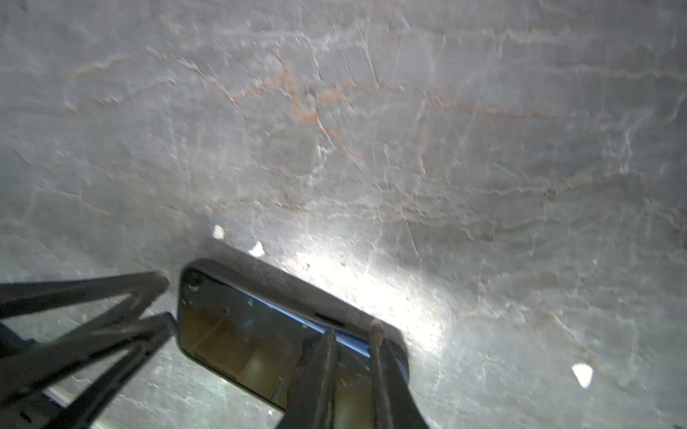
Q: how much to nudge the hand left or right for the phone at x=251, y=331
Give it in centimetres.
A: Looks like 6.3 centimeters left.
Q: how far forward along the gripper's pointing direction is the phone relative to the finger tips
Give it in centimetres.
A: 4.4 centimeters forward.
